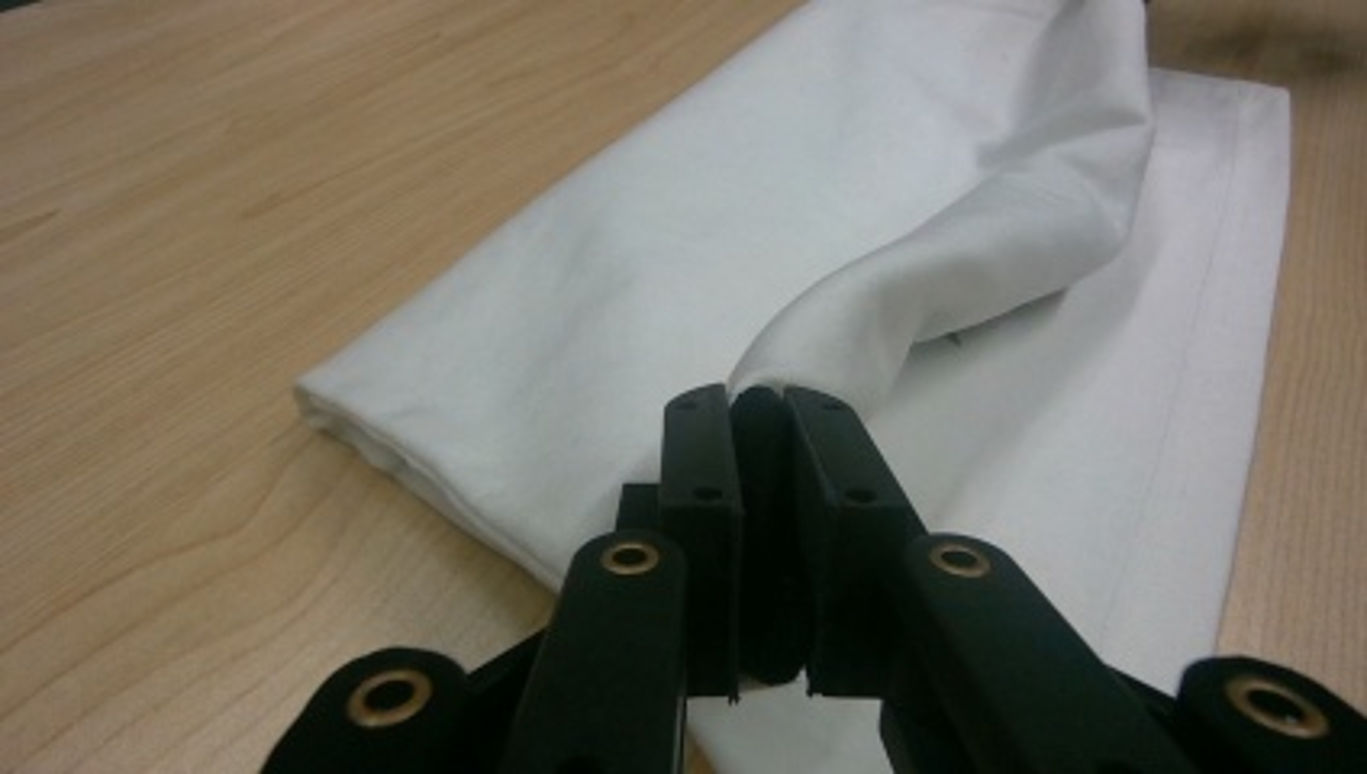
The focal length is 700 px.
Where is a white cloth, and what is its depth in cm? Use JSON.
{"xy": [881, 185], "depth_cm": 23.6}
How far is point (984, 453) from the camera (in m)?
0.176
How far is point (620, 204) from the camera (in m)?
0.225
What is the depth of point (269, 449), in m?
0.172
